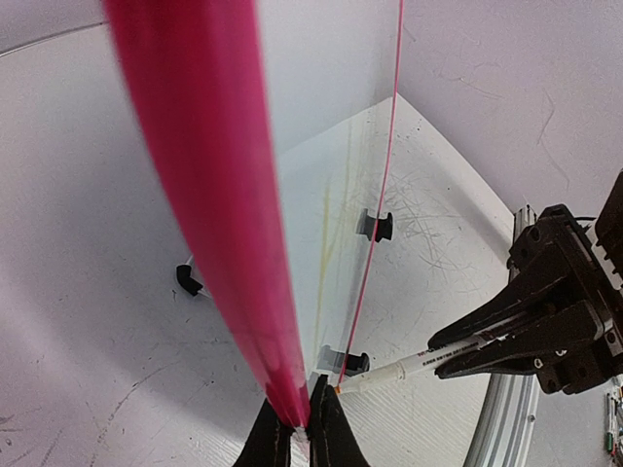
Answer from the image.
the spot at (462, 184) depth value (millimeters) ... 561
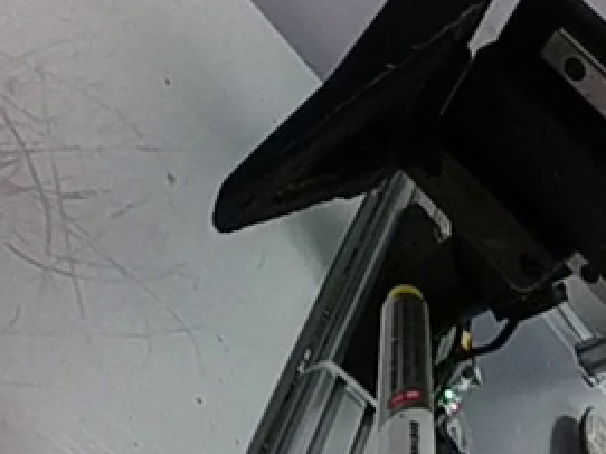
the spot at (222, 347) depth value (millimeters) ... 450
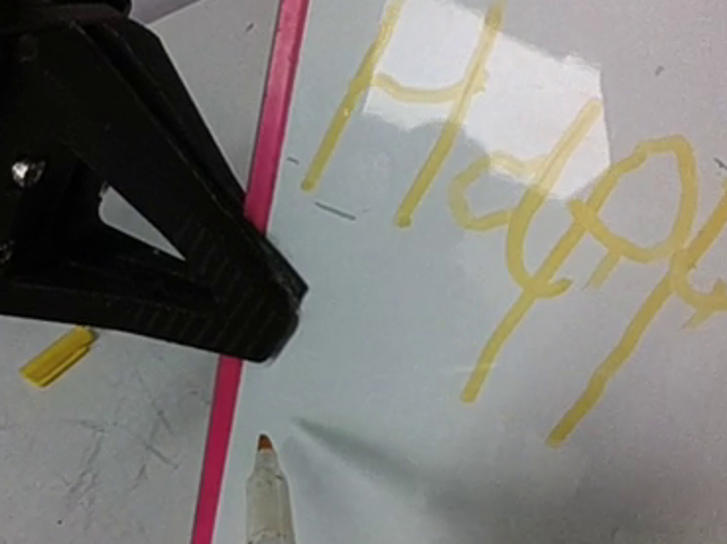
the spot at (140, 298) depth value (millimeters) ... 140
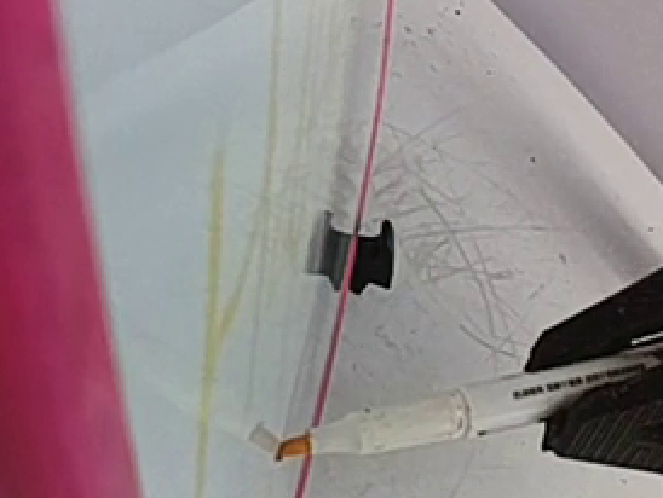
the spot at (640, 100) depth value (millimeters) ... 694
